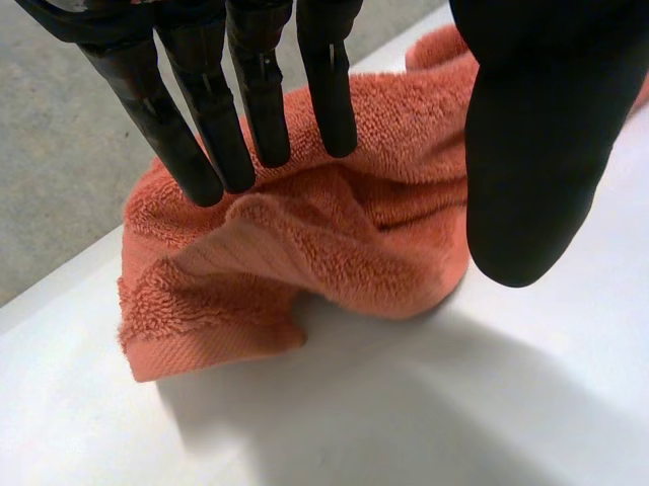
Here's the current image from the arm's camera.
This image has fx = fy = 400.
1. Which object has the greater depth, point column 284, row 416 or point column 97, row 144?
point column 97, row 144
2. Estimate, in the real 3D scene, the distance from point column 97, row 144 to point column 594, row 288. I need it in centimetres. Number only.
61.3
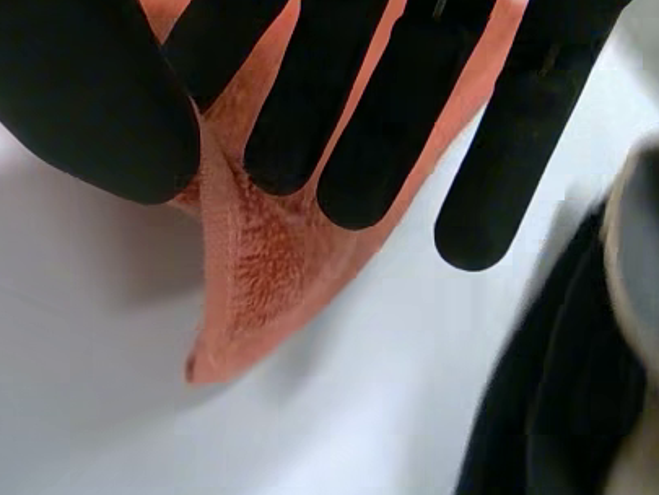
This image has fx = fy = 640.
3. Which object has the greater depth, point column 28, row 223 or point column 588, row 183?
point column 588, row 183
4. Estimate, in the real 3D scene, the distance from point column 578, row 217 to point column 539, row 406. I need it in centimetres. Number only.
14.6
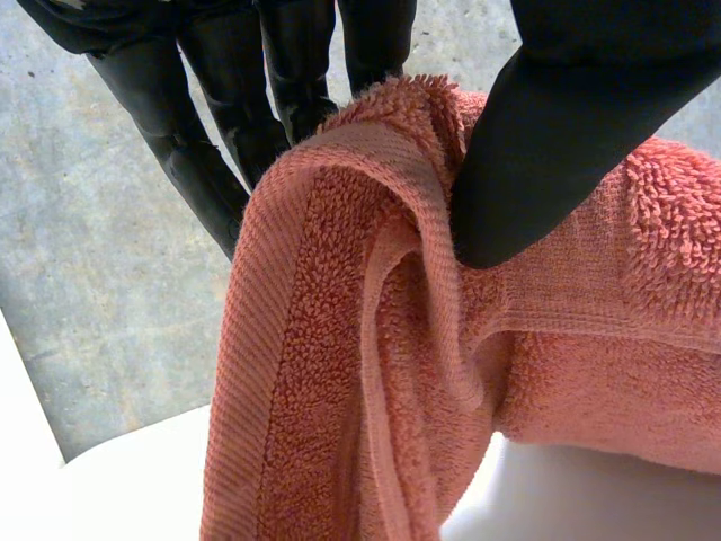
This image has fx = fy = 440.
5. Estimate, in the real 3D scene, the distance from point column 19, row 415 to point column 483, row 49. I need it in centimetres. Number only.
79.5
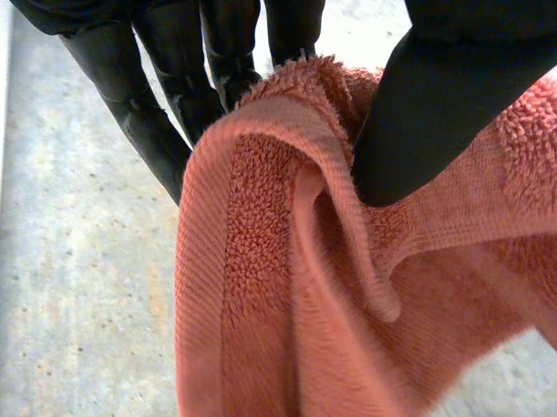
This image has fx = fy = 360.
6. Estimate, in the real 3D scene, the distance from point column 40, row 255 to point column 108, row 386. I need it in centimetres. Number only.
23.0
